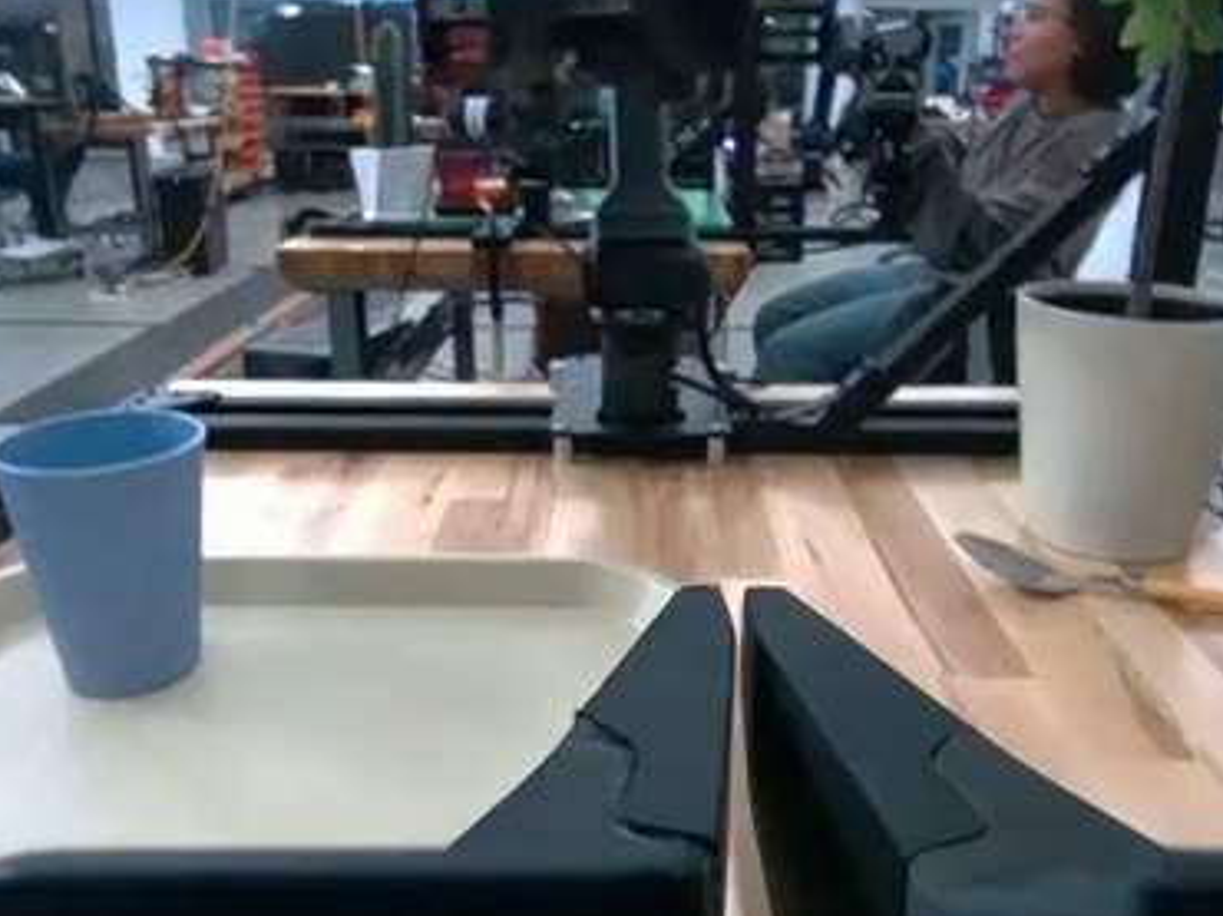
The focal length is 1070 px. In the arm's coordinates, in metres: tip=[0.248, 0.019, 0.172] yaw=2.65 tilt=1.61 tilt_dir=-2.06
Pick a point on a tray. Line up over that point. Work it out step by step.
Tray: at (401, 672)
Going straight down, the gripper lands: below the picture
Offset right in the picture ≈ -0.128 m
Offset up in the picture ≈ 0.332 m
Picture right, in the arm's axes = (cos(yaw), sin(yaw)) = (cos(2.65), sin(2.65)) = (-0.882, 0.472)
Picture up, in the arm's axes = (-sin(yaw), cos(yaw)) = (-0.472, -0.882)
Move = offset right × picture right + offset up × picture up = -0.128 × (-0.882, 0.472) + 0.332 × (-0.472, -0.882) = (-0.044, -0.353) m
New position = tip + move = (0.248, 0.019) + (-0.044, -0.353) = (0.204, -0.334) m
Length of the move = √((-0.044)² + (-0.353)²) = 0.356 m
Already lined up (within 0.02 m)? 0.356 ≥ 0.02, so no
